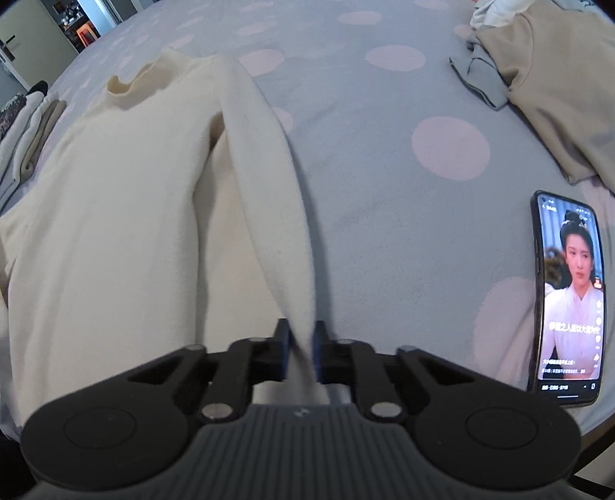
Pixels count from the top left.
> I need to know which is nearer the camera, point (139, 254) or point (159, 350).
Point (159, 350).
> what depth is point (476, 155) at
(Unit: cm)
Approximately 19.8 cm.
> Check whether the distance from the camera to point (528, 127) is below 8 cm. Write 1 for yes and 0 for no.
0
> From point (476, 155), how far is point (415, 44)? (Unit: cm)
Approximately 20.4 cm.
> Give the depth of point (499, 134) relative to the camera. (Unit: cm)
Approximately 20.1 cm.
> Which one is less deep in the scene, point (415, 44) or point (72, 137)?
Point (415, 44).
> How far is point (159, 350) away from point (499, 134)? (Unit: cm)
Approximately 33.2 cm.
